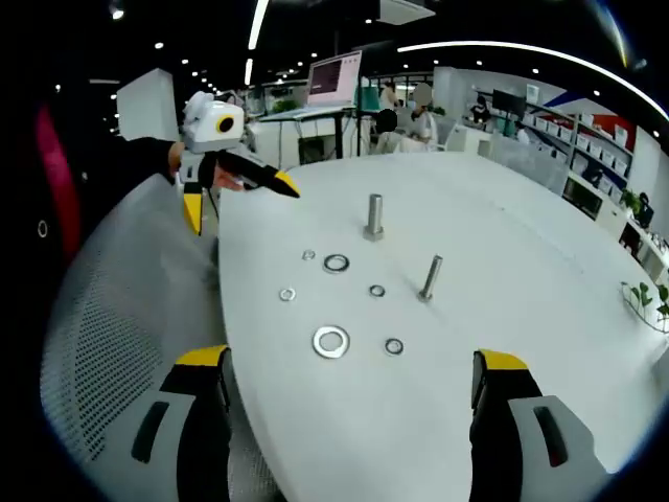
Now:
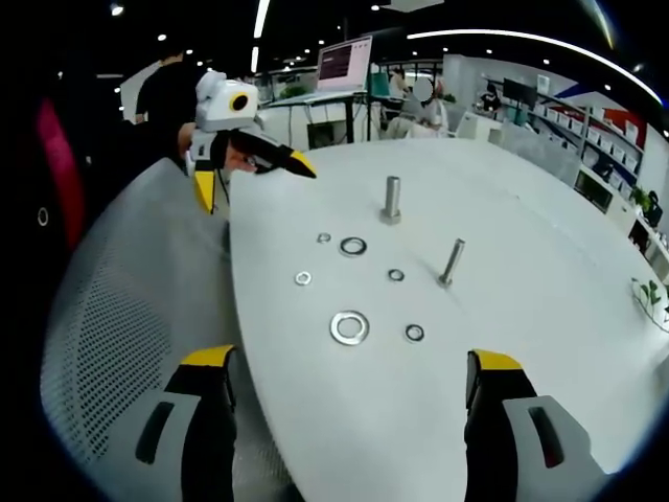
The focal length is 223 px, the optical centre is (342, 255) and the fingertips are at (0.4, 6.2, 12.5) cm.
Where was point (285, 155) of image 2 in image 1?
[270, 175]
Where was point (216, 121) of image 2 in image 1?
[204, 143]
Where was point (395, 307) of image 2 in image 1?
[376, 322]
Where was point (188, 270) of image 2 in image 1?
[179, 285]
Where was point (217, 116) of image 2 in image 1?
[205, 138]
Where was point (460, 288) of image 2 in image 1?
[442, 300]
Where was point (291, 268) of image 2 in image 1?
[276, 284]
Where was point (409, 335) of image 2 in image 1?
[388, 348]
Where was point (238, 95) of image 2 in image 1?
[225, 117]
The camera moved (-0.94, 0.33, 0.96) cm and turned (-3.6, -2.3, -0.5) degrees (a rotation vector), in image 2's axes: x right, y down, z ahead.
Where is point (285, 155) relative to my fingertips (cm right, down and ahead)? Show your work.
In image 1: (270, 175)
Lens distortion: small
With the camera's turn undone = (270, 175) rotated by (3.6, 2.3, 0.5) degrees = (279, 159)
Disparity in x = 279 - 285 = -6 px, too small to triangulate
Depth: about 27.7 cm
Right of the camera: about -7.8 cm
Down from the camera: about -13.9 cm
From the fingertips = (right, down, depth) - fingertips = (-7.8, -13.9, 27.7) - (0.4, 6.2, 12.5) = (-8.2, -20.1, 15.2) cm
Would closing now pinch that exact spot? no
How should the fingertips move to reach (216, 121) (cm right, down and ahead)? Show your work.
In image 1: (204, 143)
Lens distortion: too large to triangulate
Depth: about 16.9 cm
Right of the camera: about -12.8 cm
Down from the camera: about -13.6 cm
From the fingertips = (right, down, depth) - fingertips = (-12.8, -13.6, 16.9) - (0.4, 6.2, 12.5) = (-13.2, -19.8, 4.4) cm
Would closing now pinch that exact spot? no
